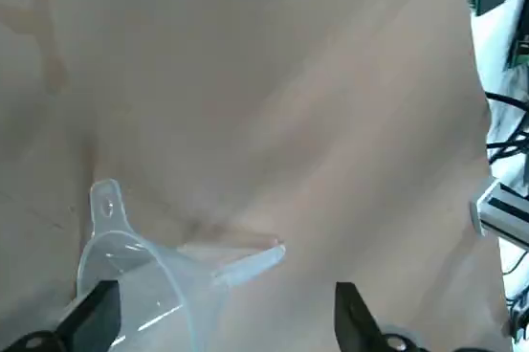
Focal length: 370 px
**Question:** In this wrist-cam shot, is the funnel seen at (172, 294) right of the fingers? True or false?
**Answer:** False

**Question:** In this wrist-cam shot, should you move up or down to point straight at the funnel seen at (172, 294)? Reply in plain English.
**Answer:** In image space, the end effector points at the funnel seen at (172, 294) after moving down.

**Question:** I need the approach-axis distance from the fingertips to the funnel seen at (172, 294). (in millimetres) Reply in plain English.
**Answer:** Along where the gripper points, the separation between its tips and the funnel seen at (172, 294) is 67 millimetres.

